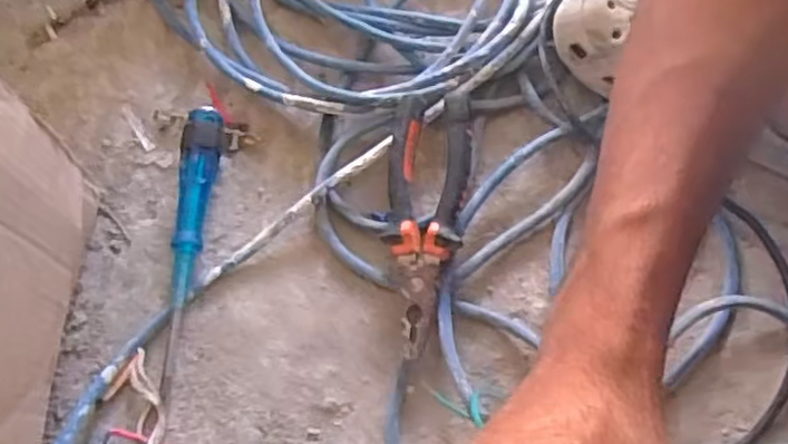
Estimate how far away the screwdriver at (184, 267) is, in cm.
52.4
